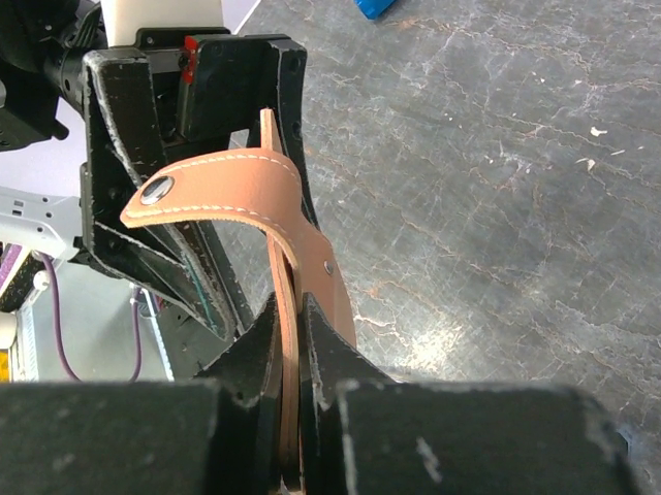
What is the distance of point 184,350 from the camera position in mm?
552

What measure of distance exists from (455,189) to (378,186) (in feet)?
0.259

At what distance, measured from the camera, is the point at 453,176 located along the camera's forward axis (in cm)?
40.0

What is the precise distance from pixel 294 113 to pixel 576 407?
0.220 m

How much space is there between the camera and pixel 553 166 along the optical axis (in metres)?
0.354

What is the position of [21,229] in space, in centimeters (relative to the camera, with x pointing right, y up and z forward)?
(-32.0, 1.9, 43.6)

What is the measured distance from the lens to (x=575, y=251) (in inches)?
13.03

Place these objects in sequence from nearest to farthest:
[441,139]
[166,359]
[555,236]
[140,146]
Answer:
1. [140,146]
2. [555,236]
3. [441,139]
4. [166,359]

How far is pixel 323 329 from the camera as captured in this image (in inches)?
4.19

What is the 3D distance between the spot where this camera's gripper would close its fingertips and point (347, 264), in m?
0.296

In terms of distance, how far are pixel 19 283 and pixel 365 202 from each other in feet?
2.711

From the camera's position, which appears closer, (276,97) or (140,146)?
(140,146)

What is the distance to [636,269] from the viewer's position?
0.308 m

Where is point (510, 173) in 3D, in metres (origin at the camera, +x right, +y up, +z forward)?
(0.145, 0.060, 0.372)

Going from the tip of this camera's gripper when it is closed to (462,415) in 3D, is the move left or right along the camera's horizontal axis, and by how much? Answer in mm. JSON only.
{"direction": "right", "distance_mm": 22}

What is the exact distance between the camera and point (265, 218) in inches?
4.27

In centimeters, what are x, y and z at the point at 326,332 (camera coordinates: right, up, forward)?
(-0.1, -2.0, 10.4)

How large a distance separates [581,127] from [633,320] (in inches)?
5.74

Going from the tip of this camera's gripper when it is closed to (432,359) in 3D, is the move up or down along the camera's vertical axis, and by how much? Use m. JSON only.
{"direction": "down", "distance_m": 0.074}

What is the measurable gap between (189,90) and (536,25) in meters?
0.328

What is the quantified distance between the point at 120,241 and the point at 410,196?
11.04 inches

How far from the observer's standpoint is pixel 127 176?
19.1 centimetres

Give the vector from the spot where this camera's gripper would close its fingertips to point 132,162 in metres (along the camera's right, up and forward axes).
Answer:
(-0.064, 0.051, 0.018)

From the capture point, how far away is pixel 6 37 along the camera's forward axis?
202 millimetres

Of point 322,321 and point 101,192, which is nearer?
point 322,321

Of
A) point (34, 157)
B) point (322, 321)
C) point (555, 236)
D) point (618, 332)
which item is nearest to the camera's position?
point (322, 321)

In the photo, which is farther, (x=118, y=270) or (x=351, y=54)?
(x=351, y=54)
